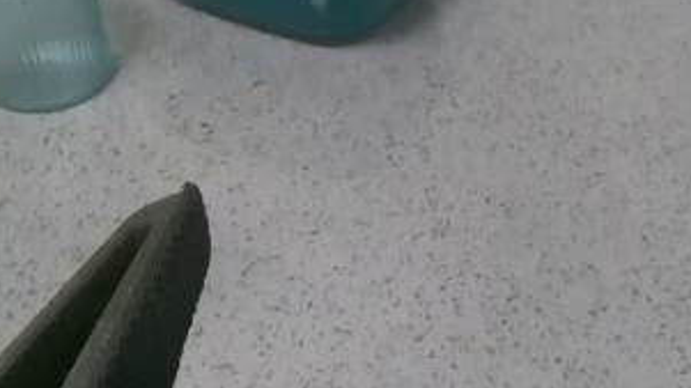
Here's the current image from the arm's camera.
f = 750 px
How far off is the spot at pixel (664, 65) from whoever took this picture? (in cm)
From where the picture was taken, the spot at pixel (664, 65) is about 47.6 cm away.
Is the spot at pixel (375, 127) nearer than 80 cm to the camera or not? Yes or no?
yes
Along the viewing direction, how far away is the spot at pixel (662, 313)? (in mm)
In camera coordinates, the spot at pixel (662, 313) has a depth of 327 mm.
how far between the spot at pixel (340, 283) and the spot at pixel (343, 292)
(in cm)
Going straight from the spot at pixel (340, 283) to the spot at pixel (343, 292) covers 0.5 cm.
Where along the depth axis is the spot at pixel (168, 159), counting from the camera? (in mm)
From the viewpoint of this photo, the spot at pixel (168, 159) is 401 mm away.
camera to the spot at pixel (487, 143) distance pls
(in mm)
Looking through the camera, the spot at pixel (487, 143) is about 413 mm away.
